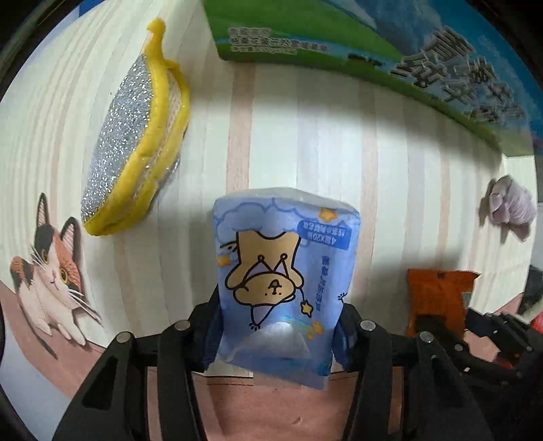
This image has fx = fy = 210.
the point at 158,148 depth value (meters) ... 0.091
lens-to-point at 192,172 distance (meters) ... 0.100
more remote of the point at 252,110 and the point at 334,227 ... point at 252,110
camera range to the point at 296,140 (meters) ... 0.101
